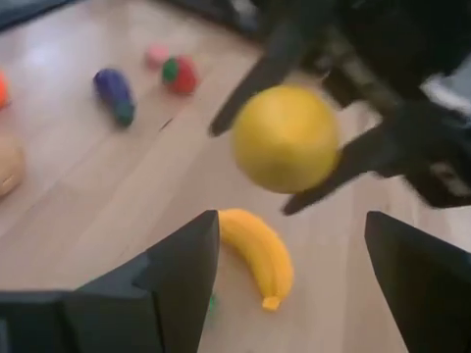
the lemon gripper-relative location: 0 centimetres to the left, then 3 centimetres up, then 2 centimetres forward
